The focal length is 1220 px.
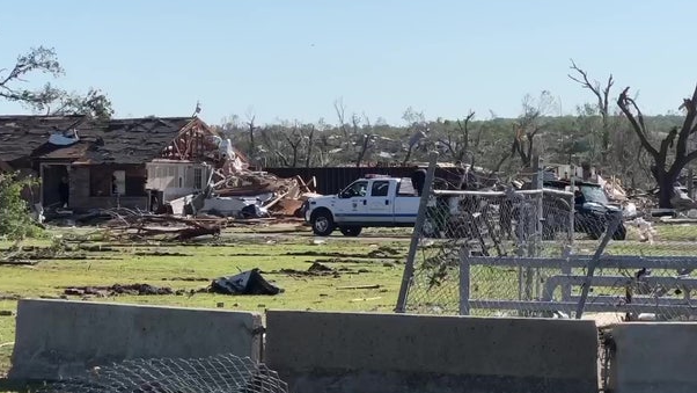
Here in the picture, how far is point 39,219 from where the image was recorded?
47.5 metres

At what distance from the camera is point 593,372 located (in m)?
10.2

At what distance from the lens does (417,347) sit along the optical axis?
413 inches

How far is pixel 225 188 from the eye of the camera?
191 ft

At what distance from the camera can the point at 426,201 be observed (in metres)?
12.0

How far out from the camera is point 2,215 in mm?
36168

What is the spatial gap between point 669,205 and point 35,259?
33.7 meters

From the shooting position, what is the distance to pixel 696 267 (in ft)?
38.0

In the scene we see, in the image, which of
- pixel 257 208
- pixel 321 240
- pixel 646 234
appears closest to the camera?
pixel 646 234

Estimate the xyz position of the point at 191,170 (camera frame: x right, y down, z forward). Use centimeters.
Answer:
(-770, -125, 5988)

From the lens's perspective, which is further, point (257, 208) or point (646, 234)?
point (257, 208)

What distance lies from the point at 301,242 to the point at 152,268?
11.0 metres

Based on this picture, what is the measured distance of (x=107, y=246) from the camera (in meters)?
34.6

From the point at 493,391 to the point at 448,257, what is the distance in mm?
3147

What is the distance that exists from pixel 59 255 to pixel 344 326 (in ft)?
69.9

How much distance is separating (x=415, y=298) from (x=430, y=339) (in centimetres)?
566

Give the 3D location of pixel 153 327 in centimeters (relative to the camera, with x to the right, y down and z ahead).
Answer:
(-178, 119, 1109)

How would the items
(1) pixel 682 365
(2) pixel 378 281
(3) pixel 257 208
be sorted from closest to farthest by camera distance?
(1) pixel 682 365 < (2) pixel 378 281 < (3) pixel 257 208

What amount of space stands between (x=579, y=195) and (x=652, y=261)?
90.2 ft

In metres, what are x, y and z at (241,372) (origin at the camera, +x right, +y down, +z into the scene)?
(-0.92, 1.52, 10.50)

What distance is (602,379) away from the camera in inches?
411

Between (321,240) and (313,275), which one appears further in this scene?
(321,240)
